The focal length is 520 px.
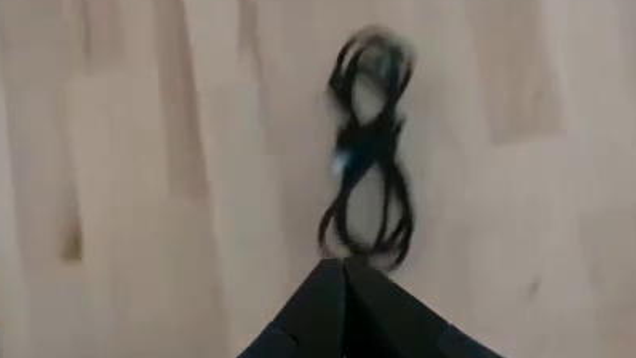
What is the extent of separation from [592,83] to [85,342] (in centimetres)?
37.3

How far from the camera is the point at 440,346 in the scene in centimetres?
6.9

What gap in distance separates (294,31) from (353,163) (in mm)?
99

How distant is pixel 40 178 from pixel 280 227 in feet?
0.571

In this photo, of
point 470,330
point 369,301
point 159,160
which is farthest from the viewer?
point 159,160

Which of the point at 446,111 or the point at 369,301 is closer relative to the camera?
the point at 369,301

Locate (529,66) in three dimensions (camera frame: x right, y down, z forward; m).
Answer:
(0.135, -0.072, 0.342)

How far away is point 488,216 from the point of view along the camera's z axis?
0.335 m

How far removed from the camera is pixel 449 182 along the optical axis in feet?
1.111

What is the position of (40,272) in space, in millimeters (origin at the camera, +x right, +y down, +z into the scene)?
(-193, 65, 350)

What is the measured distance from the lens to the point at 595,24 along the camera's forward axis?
1.124ft

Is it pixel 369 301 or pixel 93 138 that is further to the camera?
pixel 93 138

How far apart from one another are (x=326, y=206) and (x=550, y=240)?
0.463ft

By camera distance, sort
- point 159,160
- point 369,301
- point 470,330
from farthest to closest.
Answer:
point 159,160
point 470,330
point 369,301

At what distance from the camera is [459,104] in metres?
0.343

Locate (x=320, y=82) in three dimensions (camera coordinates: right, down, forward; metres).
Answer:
(0.001, -0.064, 0.349)

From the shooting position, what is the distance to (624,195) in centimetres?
33.2

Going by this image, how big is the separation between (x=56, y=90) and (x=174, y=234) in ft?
0.441

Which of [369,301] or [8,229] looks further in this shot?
[8,229]

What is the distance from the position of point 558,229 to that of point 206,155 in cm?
23.0

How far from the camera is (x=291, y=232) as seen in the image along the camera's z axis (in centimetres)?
34.2

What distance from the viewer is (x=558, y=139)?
33.7cm

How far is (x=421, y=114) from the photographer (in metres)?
0.344
